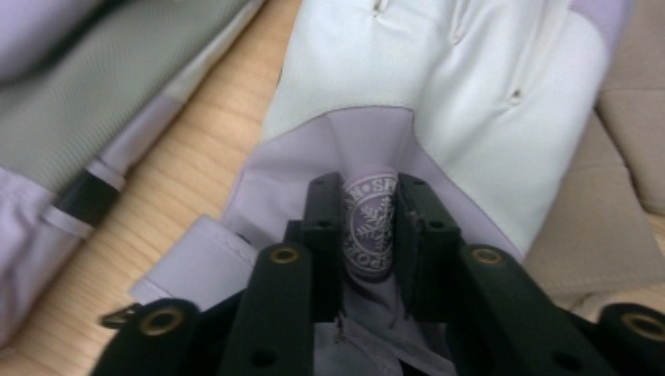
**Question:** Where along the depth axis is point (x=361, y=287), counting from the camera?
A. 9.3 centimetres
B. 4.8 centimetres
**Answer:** A. 9.3 centimetres

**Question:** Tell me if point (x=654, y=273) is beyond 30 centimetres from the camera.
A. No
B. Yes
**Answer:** A. No

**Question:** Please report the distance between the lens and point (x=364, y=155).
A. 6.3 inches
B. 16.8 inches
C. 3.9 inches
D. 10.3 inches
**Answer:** C. 3.9 inches

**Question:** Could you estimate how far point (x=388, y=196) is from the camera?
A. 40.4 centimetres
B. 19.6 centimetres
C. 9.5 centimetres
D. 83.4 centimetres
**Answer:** C. 9.5 centimetres

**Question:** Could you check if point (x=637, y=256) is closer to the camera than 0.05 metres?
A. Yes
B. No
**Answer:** B. No

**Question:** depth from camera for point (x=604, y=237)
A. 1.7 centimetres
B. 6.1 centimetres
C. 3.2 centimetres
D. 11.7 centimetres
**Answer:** D. 11.7 centimetres

